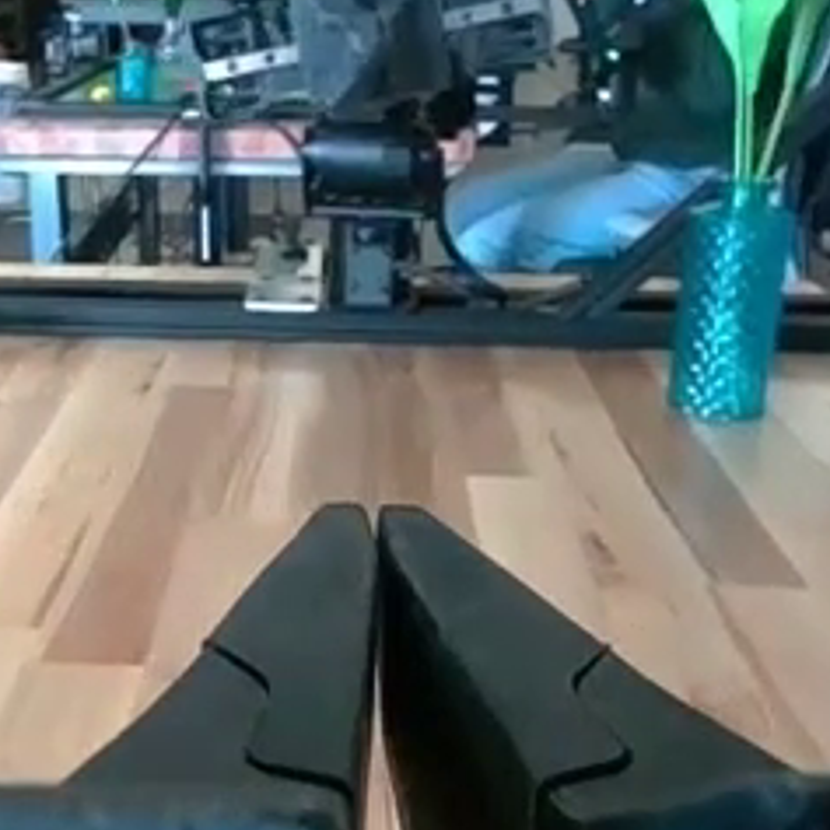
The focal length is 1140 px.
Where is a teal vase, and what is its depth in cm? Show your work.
Location: (740, 236)
Edges: (717, 418), (746, 185)
Span in pixels = sqrt((746 - 717)^2 + (418 - 185)^2) = 235 px
Physical span ≈ 13.0 cm
Depth = focal length * physical span / span in pixels = 1140 * 13.0 / 235 = 63.1 cm
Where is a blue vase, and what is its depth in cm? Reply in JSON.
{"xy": [134, 71], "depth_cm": 205.7}
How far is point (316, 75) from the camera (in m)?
0.567
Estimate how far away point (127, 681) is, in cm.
40.4
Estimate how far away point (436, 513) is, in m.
0.530
